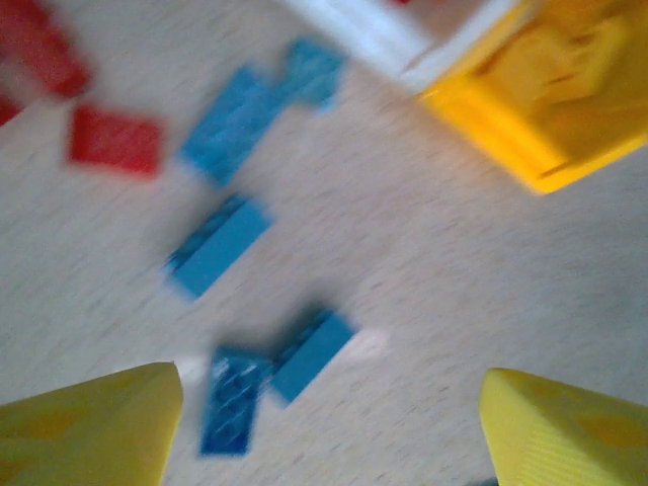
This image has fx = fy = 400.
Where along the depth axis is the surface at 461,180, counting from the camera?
approx. 28.3 centimeters

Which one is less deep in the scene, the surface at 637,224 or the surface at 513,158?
the surface at 513,158

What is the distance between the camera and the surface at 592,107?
approx. 26.3 centimeters

